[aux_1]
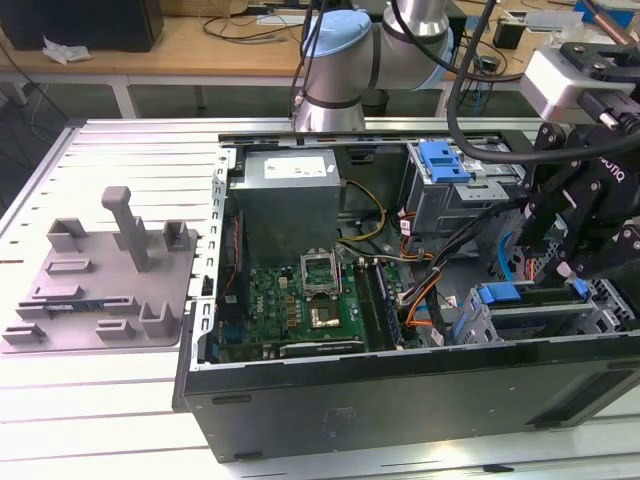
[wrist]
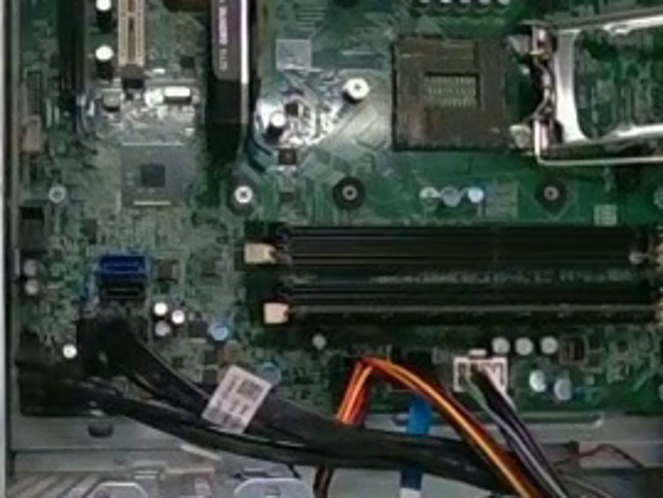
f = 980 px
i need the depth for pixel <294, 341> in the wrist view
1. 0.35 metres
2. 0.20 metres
1.
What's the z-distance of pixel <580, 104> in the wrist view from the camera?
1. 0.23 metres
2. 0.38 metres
2.
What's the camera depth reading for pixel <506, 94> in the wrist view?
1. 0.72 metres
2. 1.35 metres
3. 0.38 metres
3.
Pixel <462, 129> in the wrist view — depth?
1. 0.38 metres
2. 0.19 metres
1.
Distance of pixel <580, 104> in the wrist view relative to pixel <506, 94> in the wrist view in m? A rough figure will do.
0.03 metres
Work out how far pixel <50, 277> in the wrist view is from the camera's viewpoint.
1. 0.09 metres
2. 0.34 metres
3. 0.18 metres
2.
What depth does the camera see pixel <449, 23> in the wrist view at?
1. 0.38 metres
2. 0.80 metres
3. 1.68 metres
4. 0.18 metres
1.
